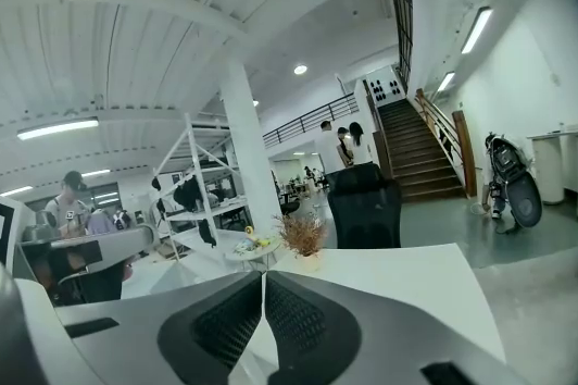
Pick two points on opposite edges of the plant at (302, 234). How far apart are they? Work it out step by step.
True span ≈ 17.4 cm
Edge pixels: (280, 234), (324, 234)
Apparent span = 324 - 280 = 44 px
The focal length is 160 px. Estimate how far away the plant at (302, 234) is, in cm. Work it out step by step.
Depth = focal length · true span / apparent span = 160 · 17.4 / 44 = 63.3 cm
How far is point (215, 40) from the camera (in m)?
1.37
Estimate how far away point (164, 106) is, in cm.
222.8
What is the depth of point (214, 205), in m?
2.08
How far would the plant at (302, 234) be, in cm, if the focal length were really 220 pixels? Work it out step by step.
Depth = focal length · true span / apparent span = 220 · 17.4 / 44 = 87.0 cm
